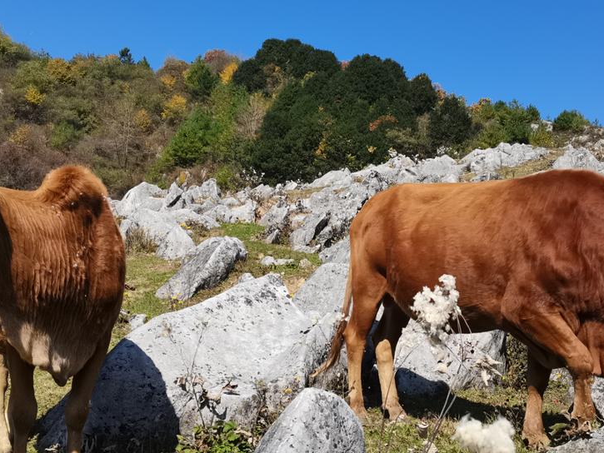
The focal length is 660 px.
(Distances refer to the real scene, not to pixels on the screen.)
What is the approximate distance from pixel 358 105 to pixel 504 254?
145ft

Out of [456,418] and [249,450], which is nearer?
[249,450]

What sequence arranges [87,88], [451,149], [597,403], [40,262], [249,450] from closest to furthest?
[40,262] → [249,450] → [597,403] → [451,149] → [87,88]

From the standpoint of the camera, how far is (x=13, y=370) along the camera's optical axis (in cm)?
500

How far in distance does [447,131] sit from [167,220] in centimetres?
3110

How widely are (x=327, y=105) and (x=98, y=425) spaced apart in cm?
4839

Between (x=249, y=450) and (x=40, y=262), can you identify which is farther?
(x=249, y=450)

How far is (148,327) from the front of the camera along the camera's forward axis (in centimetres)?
709

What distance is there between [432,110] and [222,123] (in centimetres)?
1714

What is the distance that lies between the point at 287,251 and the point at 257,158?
90.8ft

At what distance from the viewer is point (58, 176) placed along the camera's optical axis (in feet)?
18.0

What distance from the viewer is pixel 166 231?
63.3 feet

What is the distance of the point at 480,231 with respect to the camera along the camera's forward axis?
657cm

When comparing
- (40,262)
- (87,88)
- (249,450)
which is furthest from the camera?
(87,88)

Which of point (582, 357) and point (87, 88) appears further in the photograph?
point (87, 88)

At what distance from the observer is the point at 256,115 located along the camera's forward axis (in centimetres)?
5491

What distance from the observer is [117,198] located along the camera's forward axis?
1931 inches

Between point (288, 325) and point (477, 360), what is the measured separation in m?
4.22

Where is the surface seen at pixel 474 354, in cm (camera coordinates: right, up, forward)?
(101, -75, 382)

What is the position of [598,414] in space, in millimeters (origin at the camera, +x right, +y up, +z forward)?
(3040, -1925, 6675)

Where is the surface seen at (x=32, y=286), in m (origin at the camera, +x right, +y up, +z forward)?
(-1.92, -0.43, 4.70)

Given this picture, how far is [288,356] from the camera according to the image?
7040 millimetres

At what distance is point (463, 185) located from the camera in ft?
25.0
